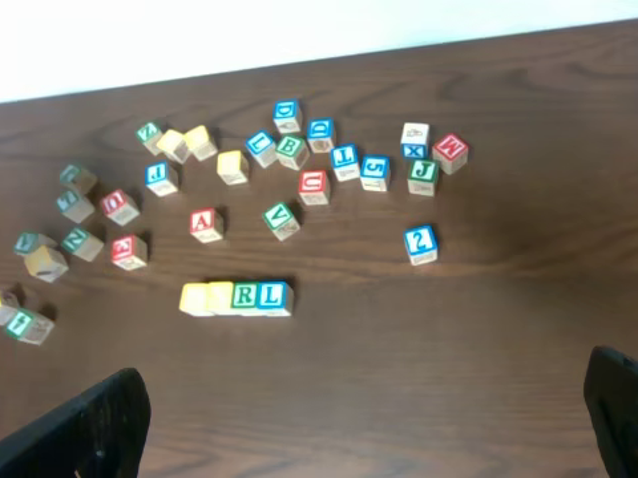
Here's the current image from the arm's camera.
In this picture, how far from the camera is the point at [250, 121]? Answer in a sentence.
The point at [250, 121] sits about 62 cm away.
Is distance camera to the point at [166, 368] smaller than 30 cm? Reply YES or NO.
NO
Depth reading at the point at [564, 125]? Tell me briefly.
Looks like 50 cm.
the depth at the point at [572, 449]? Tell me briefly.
About 36 cm from the camera.
